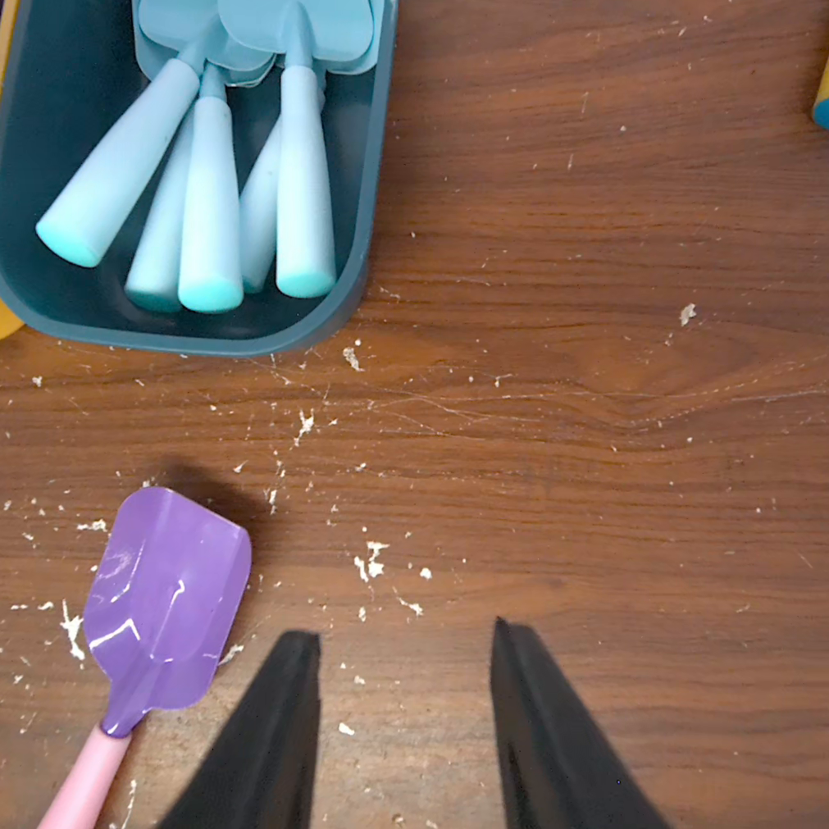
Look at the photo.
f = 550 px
Question: As seen by the hand camera, should the hand move up or down to line up on the pink handle?
Answer: Move down in the image.

Question: Left or right: which way must the jaws travel to line up with the pink handle?
Answer: Left, that's it.

Question: Is the target, the purple shovel @ 166,593, left or right of where the fingers are?
Answer: I'm going with left.

